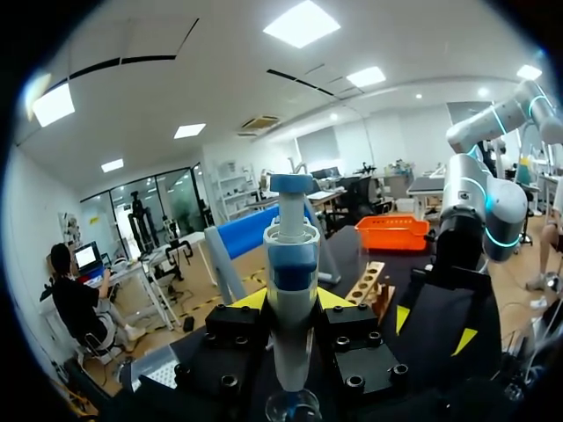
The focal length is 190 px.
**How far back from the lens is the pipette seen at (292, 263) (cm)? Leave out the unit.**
8.9

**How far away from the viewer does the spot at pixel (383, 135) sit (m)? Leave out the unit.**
4.411

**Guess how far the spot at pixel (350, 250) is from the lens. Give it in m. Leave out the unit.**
0.716

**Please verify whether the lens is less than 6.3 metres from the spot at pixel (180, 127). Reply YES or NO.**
YES

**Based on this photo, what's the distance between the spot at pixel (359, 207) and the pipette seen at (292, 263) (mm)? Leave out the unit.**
2240

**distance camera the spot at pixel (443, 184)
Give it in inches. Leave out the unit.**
60.7

